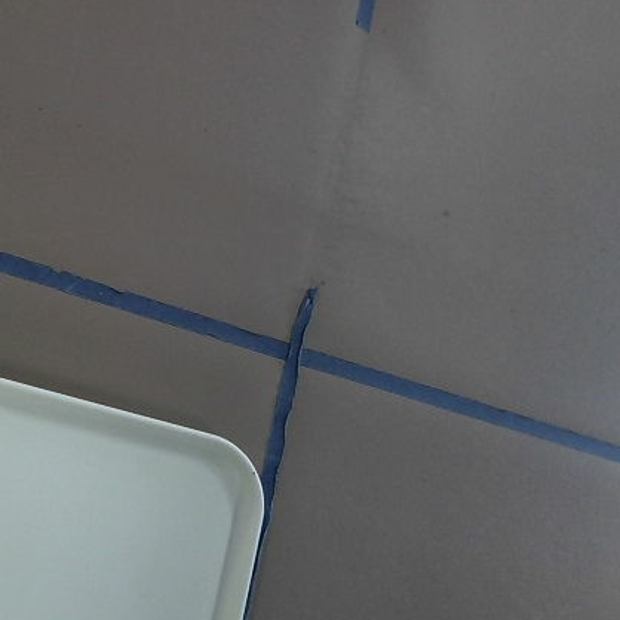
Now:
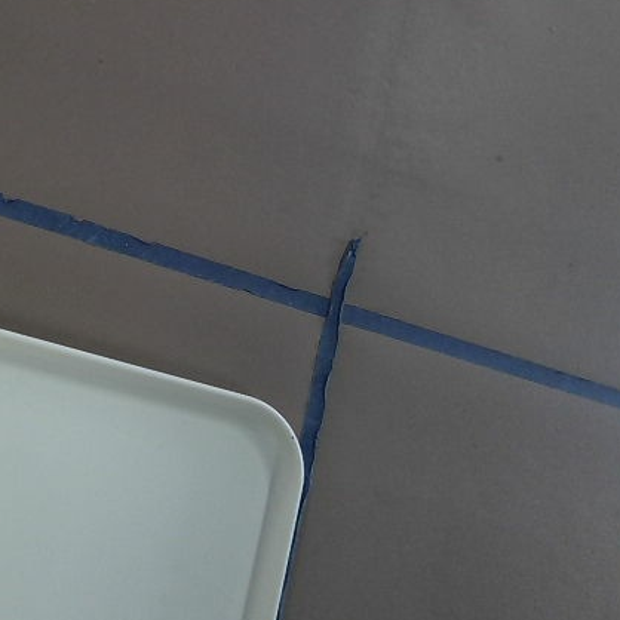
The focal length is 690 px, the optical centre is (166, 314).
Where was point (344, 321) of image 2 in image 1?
[303, 363]
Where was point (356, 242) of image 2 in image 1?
[314, 291]
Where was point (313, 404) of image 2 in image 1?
[274, 441]
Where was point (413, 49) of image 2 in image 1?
[366, 113]
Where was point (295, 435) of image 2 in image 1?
[256, 470]
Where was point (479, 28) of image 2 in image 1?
[428, 94]
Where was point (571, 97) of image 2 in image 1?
[512, 156]
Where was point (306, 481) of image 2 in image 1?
[266, 513]
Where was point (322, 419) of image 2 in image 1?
[282, 455]
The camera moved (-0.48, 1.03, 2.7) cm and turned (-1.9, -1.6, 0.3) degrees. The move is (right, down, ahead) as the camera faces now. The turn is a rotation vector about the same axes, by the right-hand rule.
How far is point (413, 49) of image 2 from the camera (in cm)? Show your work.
Same point in image 1: (366, 113)
Lens distortion: small
Corrected for the turn = (366, 113) rotated by (1.9, 1.6, -0.3) degrees = (388, 85)
Parallax in y = 85 - 49 = 36 px
Pixels from centre = 85 - 314 = -229 px
Depth = (focal length × move down - pixels from centre × move ahead) / parallax = (690 × 1.03 - (-229) × 2.7) / 36 = (710.7 - (-618.3)) / 36 = 1329 / 36 = 36.9 cm
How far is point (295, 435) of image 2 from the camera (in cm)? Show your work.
Same point in image 1: (256, 470)
Lens distortion: small
Corrected for the turn = (256, 470) rotated by (1.9, 1.6, -0.3) degrees = (276, 446)
Parallax in x = 276 - 295 = -19 px
Pixels from centre = 276 - 166 = 110 px
Depth = (focal length × move right - pixels from centre × move ahead) / parallax = (690 × (-0.48) - 110 × 2.7) / (-19) = (-331.2 - 297) / (-19) = -628.2 / (-19) = 33.1 cm
